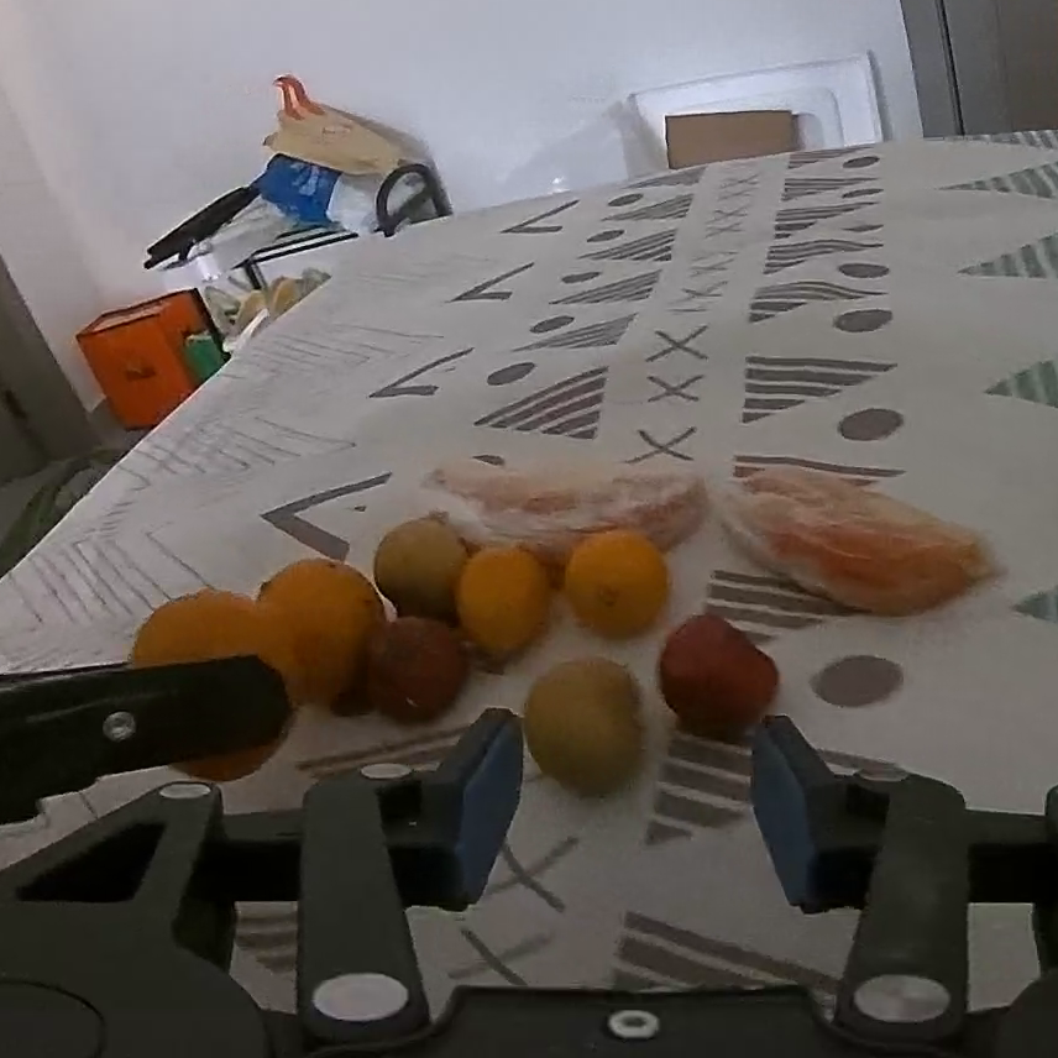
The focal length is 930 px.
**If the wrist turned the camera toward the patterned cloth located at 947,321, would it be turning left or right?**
Right

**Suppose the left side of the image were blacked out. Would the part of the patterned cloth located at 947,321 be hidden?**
No

